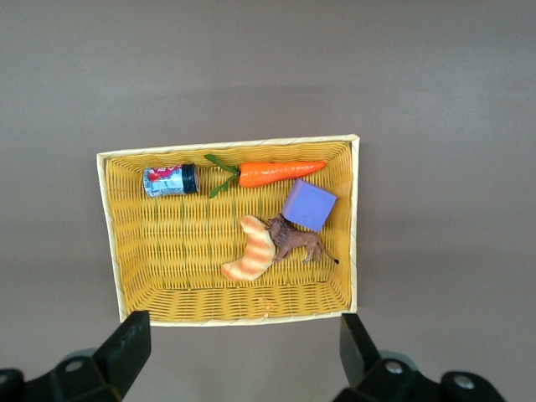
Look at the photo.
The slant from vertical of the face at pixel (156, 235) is 90 degrees.
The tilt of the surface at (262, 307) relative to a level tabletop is 68 degrees.
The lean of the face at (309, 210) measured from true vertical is 90 degrees.
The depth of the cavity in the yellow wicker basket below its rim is 2.6 in.
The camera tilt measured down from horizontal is 81 degrees.
